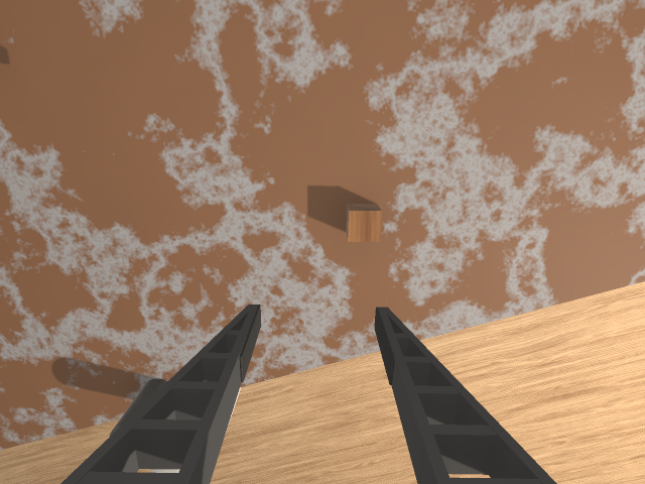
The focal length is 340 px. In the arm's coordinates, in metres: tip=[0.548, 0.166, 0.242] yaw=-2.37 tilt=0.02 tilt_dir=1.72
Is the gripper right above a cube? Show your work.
Cube: at (363, 222)
Going straight down, the gripper lands at: (323, 209)
Offset right in the picture ≈ 0.038 m
Offset up in the picture ≈ -0.004 m
Picture right, in the arm's axes = (cos(yaw), sin(yaw)) = (cos(-2.37), sin(-2.37)) = (-0.717, -0.697)
Picture up, in the arm's axes = (-sin(yaw), cos(yaw)) = (0.697, -0.717)
Move = offset right × picture right + offset up × picture up = 0.038 × (-0.717, -0.697) + (-0.004) × (0.697, -0.717) = (-0.030, -0.024) m
New position = tip + move = (0.548, 0.166) + (-0.030, -0.024) = (0.518, 0.142) m
Distance to move = √((-0.030)² + (-0.024)²) = 0.038 m
Lined up (within 0.02 m)? 0.038 ≥ 0.02, so no
